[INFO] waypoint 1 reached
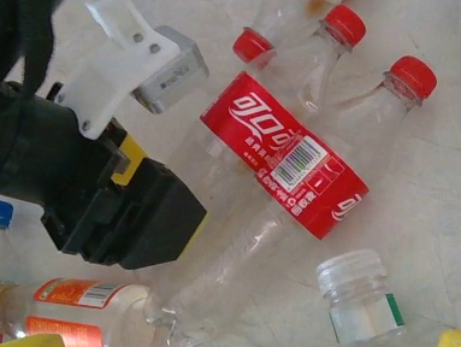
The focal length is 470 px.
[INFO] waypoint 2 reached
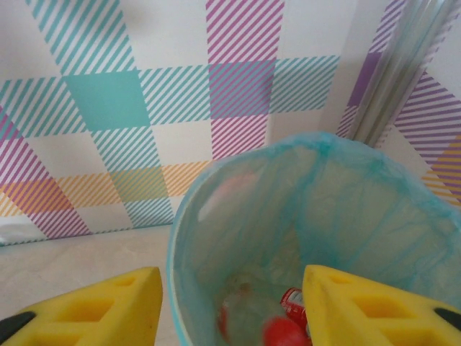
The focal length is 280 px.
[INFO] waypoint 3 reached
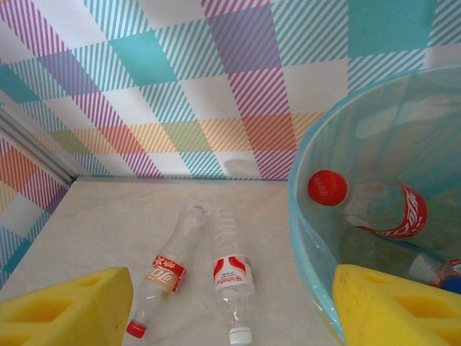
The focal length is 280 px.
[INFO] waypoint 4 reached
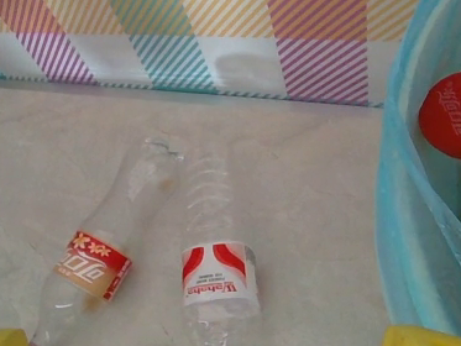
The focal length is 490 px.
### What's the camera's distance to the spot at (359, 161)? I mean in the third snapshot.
It's roughly 29.2 centimetres from the lens.

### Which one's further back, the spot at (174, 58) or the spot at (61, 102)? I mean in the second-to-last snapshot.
The spot at (61, 102) is further.

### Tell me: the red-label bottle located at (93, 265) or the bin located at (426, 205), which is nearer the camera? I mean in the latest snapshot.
It's the bin.

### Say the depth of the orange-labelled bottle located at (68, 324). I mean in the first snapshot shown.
About 32.5 centimetres from the camera.

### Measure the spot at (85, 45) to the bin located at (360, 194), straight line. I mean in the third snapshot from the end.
Looks like 33.5 centimetres.

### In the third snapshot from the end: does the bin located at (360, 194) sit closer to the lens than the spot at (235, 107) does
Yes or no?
yes

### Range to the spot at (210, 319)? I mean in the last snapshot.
Its depth is about 38.0 centimetres.

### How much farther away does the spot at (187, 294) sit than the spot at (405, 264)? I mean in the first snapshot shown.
Roughly 5.8 centimetres.

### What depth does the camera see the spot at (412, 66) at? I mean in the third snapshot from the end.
The depth is 36.4 centimetres.

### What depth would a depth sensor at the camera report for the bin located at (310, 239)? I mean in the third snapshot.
18.5 centimetres, roughly.

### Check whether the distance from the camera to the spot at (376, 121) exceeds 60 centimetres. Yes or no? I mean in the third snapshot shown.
no

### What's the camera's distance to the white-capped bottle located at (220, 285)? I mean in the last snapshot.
That's 38.3 centimetres.

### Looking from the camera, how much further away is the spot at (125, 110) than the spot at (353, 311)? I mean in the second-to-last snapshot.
It's 48.7 centimetres deeper.

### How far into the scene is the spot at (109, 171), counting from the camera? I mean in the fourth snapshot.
About 55.0 centimetres.

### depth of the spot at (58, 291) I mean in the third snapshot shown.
Roughly 7.3 centimetres.

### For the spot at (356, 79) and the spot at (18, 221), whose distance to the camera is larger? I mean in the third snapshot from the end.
Farther: the spot at (18, 221)

